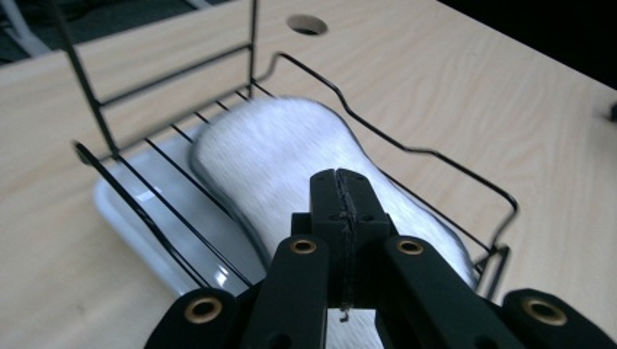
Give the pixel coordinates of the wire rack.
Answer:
(437,156)

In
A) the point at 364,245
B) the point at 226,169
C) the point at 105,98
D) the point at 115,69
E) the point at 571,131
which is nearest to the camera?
the point at 364,245

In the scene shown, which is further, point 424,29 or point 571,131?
point 424,29

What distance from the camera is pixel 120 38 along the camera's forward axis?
0.969 feet

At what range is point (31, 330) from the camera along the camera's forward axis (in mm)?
148

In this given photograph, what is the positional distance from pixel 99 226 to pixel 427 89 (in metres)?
0.32

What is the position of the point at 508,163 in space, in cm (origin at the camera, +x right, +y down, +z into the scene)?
(18.3, -1.0, 28.7)

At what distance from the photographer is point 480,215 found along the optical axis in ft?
0.79

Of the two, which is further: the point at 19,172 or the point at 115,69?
the point at 115,69

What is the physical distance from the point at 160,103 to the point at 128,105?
0.02 m

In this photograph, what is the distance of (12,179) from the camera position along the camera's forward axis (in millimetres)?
192

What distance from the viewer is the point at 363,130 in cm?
27.6

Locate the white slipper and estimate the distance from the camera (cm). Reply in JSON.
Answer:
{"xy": [291, 167], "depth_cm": 16.3}

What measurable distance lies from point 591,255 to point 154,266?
0.30m

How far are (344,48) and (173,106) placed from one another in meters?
0.20

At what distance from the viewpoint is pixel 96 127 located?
0.23 meters

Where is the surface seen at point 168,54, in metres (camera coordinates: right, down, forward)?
(-0.131, -0.113, 0.294)

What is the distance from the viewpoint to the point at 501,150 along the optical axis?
0.974ft

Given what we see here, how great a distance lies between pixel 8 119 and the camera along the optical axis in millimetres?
217
